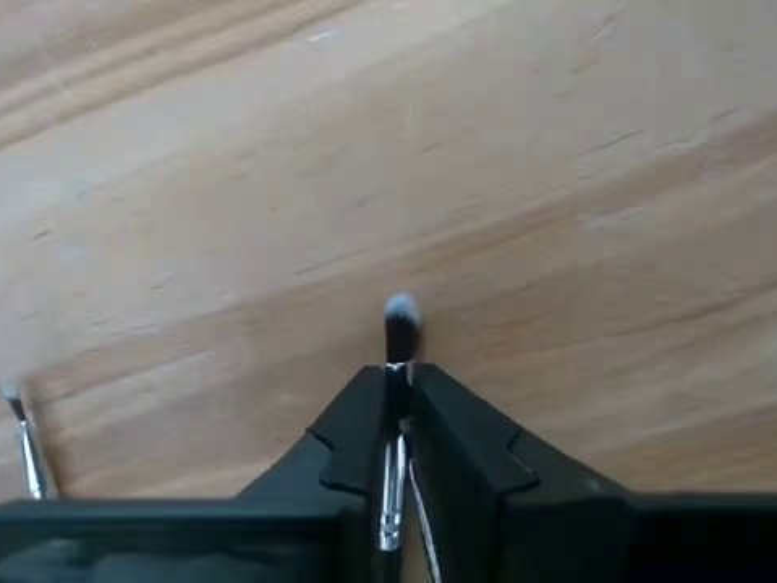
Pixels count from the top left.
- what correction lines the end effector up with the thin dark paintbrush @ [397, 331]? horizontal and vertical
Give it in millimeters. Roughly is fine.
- 2 mm left and 9 mm up to line up with the thin dark paintbrush @ [397, 331].
